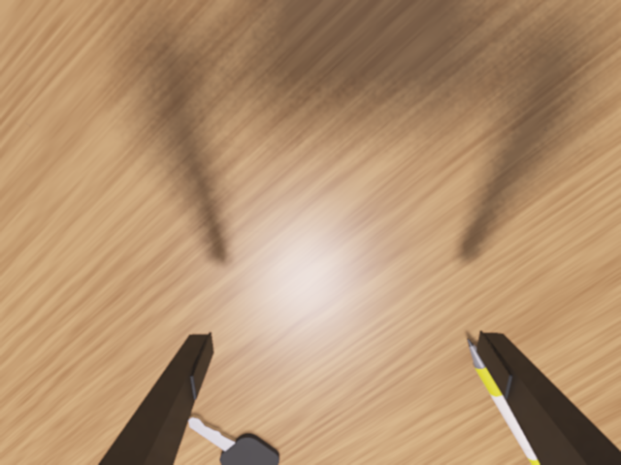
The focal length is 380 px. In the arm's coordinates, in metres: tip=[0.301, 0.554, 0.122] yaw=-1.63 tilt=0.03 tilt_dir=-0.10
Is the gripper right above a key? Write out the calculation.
Key: at (238, 447)
Going straight down, the gripper lands at: (338, 292)
Error right in the picture ≈ -0.052 m
Error up in the picture ≈ -0.089 m
Picture right, in the arm's axes = (cos(yaw), sin(yaw)) = (cos(-1.63), sin(-1.63)) = (-0.059, -0.998)
Picture up, in the arm's axes = (-sin(yaw), cos(yaw)) = (0.998, -0.059)
Move = error right · picture right + error up · picture up = -0.052 · (-0.059, -0.998) + (-0.089) · (0.998, -0.059) = (-0.086, 0.057) m
New position = tip + move = (0.301, 0.554) + (-0.086, 0.057) = (0.215, 0.611) m
Length of the move = √((-0.086)² + 0.057²) = 0.103 m
Lined up (within 0.02 m)? 0.103 ≥ 0.02, so no
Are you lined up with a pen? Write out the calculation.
Pen: at (501, 403)
Going straight down, the gripper lands at: (338, 292)
Error right in the picture ≈ 0.077 m
Error up in the picture ≈ -0.056 m
Picture right, in the arm's axes = (cos(yaw), sin(yaw)) = (cos(-1.63), sin(-1.63)) = (-0.059, -0.998)
Picture up, in the arm's axes = (-sin(yaw), cos(yaw)) = (0.998, -0.059)
Move = error right · picture right + error up · picture up = 0.077 · (-0.059, -0.998) + (-0.056) · (0.998, -0.059) = (-0.060, -0.074) m
New position = tip + move = (0.301, 0.554) + (-0.060, -0.074) = (0.241, 0.480) m
Length of the move = √((-0.060)² + (-0.074)²) = 0.095 m
Lined up (within 0.02 m)? 0.095 ≥ 0.02, so no
